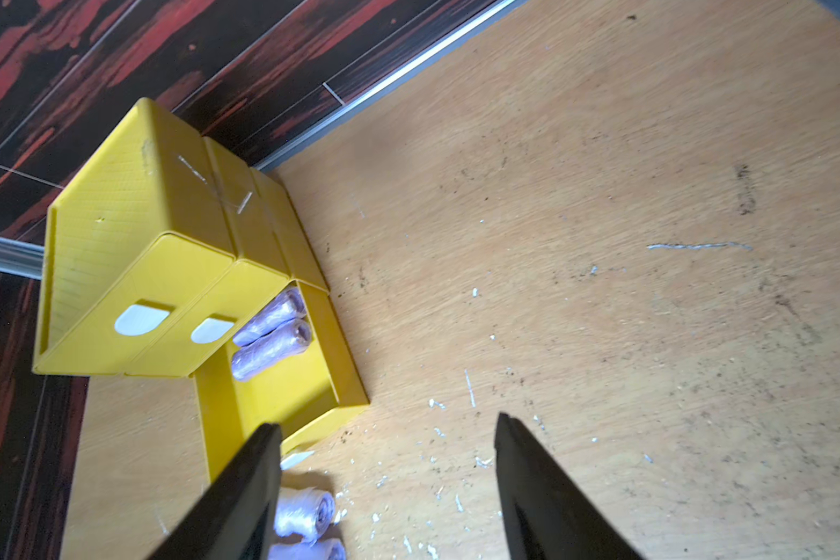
Q1. Give me the side offset to the yellow drawer seen at column 125, row 227, measured from the fingertips. Give it in metres. A rough figure will do.
A1. left by 0.23

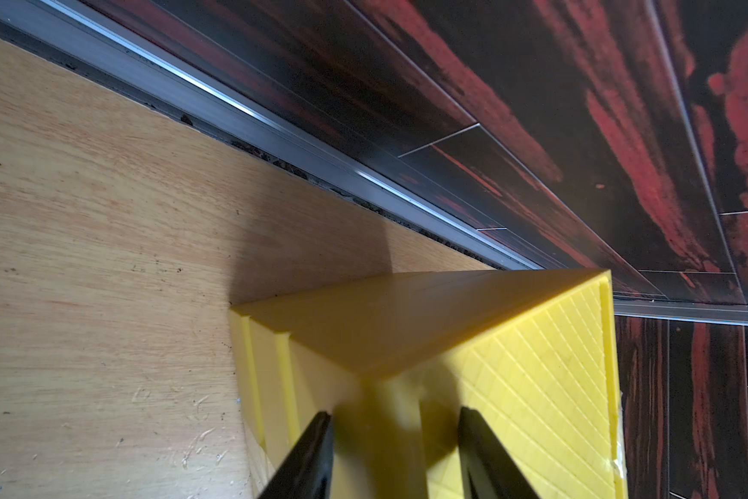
Q2. Give me the side offset to the metal rail seen at column 282, row 133, measured from the fingertips. Give it in metres. A rough figure will do.
A2. left by 0.11

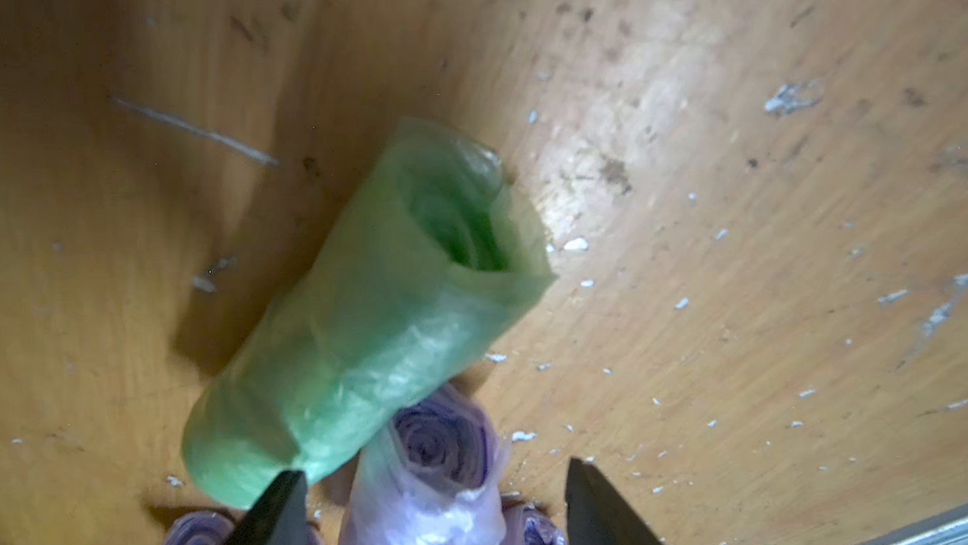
Q3. Give me the side offset to the small green roll seen at column 367, row 315, measured from the fingertips. Give it in metres. A rough figure will do.
A3. left by 0.01

